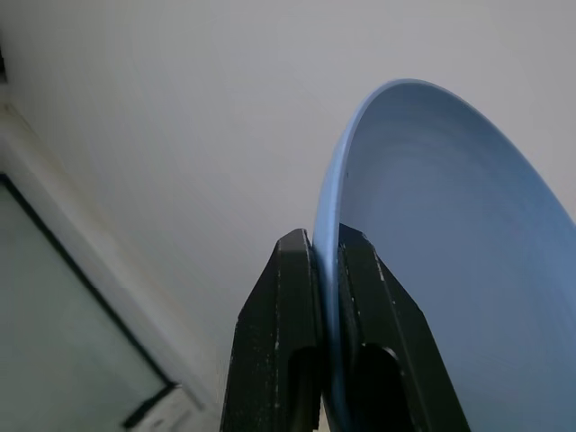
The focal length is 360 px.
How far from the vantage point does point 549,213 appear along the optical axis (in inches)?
7.83

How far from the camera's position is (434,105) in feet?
0.523

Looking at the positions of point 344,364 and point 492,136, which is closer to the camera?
point 344,364

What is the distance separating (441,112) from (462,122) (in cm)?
2.0

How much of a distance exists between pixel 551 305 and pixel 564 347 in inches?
0.88

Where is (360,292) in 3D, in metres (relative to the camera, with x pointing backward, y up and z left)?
(-0.068, -0.015, -0.015)

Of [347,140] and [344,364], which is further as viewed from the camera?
[347,140]

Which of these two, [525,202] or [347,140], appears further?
[525,202]

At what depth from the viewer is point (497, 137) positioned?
7.59 inches

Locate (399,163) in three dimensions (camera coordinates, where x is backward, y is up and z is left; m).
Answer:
(-0.152, 0.022, -0.050)

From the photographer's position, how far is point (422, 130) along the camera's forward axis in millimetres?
162

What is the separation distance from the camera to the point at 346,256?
7.6 centimetres

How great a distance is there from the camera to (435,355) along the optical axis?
6.1cm

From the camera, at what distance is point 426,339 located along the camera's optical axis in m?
0.063

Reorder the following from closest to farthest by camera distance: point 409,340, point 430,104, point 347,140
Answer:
1. point 409,340
2. point 347,140
3. point 430,104

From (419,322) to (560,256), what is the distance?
182mm

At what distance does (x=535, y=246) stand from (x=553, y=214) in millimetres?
20

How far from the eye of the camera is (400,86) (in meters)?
0.136

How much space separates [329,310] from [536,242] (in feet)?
0.612

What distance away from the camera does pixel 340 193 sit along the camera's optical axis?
8.7 centimetres

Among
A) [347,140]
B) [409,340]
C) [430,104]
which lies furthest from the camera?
[430,104]

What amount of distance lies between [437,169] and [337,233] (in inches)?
4.63

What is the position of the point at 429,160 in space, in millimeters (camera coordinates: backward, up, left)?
(-170, 26, -71)
